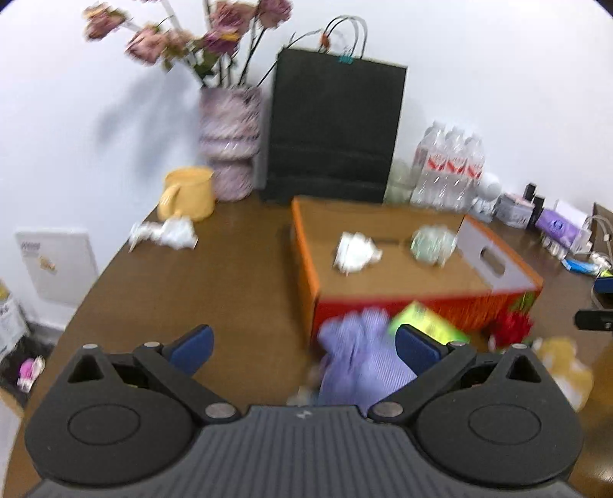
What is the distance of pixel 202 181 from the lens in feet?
1.534

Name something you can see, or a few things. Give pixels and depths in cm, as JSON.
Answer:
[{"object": "open cardboard box", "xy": [502, 264], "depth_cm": 37.9}, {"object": "crumpled white paper", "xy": [169, 234], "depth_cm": 41.7}, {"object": "white paper wad", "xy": [356, 253], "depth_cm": 40.2}, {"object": "green packet", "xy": [429, 324], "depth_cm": 22.5}, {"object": "pale green plastic wad", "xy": [433, 245], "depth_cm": 42.2}, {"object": "yellow mug", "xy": [188, 194], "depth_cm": 46.1}]

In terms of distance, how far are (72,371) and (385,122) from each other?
1.933 feet

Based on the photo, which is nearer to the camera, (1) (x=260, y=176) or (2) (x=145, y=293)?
(2) (x=145, y=293)

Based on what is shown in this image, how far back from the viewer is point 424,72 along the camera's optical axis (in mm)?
543

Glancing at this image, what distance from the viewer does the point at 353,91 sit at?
19.00 inches

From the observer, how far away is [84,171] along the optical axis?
0.599 meters

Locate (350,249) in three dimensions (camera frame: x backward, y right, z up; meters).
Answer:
(-0.404, 0.066, 0.010)

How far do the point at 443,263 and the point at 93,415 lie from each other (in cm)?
47.4

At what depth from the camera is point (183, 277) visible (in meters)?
0.355

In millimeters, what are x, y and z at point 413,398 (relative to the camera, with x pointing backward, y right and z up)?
(-63, 28, -37)

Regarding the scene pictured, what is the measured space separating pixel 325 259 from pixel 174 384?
1.196ft

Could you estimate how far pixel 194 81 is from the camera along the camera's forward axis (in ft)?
1.749

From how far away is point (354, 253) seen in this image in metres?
0.401

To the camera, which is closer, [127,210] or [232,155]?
[232,155]

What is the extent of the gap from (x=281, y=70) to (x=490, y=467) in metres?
0.575

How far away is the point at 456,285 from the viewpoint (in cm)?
40.3

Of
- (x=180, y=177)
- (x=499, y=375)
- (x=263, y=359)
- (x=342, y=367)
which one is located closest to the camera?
(x=499, y=375)
